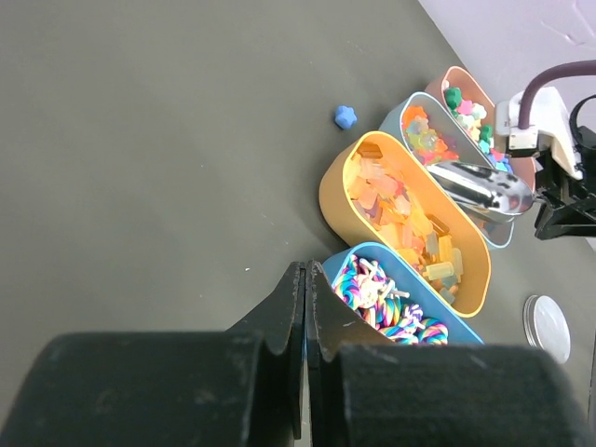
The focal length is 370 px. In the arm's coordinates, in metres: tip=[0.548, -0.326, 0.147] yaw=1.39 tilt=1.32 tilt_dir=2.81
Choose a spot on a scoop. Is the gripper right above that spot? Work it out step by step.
Scoop: at (497, 196)
Going straight down, the gripper lands at: (214, 313)
Gap right in the image ≈ 0.253 m
Gap up in the image ≈ 0.129 m
Image right, in the arm's axes = (cos(yaw), sin(yaw)) = (cos(1.39), sin(1.39)) = (0.180, 0.984)
Image up, in the arm's axes = (-sin(yaw), cos(yaw)) = (-0.984, 0.180)
Move = gap right × image right + gap up × image up = 0.253 × (0.180, 0.984) + 0.129 × (-0.984, 0.180) = (-0.081, 0.272) m
Goal = tip + move = (0.548, -0.326) + (-0.081, 0.272) = (0.467, -0.054) m
Distance to move = √((-0.081)² + 0.272²) = 0.284 m
Lined up (within 0.02 m)? 0.284 ≥ 0.02, so no
